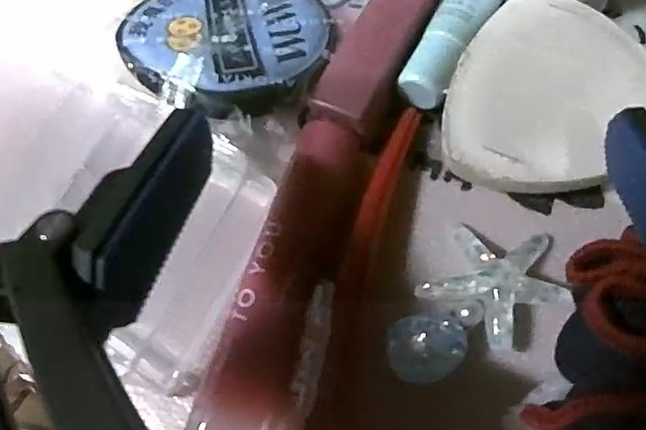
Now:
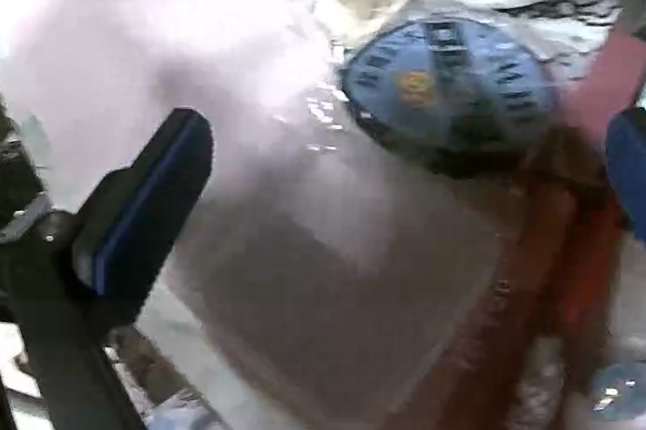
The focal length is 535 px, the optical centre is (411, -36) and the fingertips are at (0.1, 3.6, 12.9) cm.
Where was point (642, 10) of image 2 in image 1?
out of view
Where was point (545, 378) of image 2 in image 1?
[314, 329]
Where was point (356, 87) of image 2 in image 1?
[127, 36]
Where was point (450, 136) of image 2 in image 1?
[211, 75]
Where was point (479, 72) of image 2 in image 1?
[248, 13]
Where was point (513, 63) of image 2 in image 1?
[287, 4]
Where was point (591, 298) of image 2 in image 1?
[375, 241]
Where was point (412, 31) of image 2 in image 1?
out of view
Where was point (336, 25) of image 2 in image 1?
out of view
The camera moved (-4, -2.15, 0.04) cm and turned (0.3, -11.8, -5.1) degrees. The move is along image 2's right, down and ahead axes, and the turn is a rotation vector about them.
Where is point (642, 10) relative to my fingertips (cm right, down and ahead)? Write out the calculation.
Match in image 1: out of view, so can't triangulate
Depth by eye ≈ 18.5 cm
Right of the camera ≈ 8.6 cm
Down from the camera ≈ 1.7 cm
Offset = (right, down, depth) - fingertips = (8.6, 1.7, 18.5) - (0.1, 3.6, 12.9) = (8.5, -1.9, 5.6) cm
Between the fingers? no
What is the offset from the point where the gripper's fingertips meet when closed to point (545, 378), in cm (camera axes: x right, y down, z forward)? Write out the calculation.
Match in image 1: (314, 329)
Lens distortion: too large to triangulate
Depth by eye ≈ 9.7 cm
Right of the camera ≈ 3.2 cm
Down from the camera ≈ 10.0 cm
Offset = (right, down, depth) - fingertips = (3.2, 10.0, 9.7) - (0.1, 3.6, 12.9) = (3.1, 6.4, -3.2) cm
Between the fingers? no
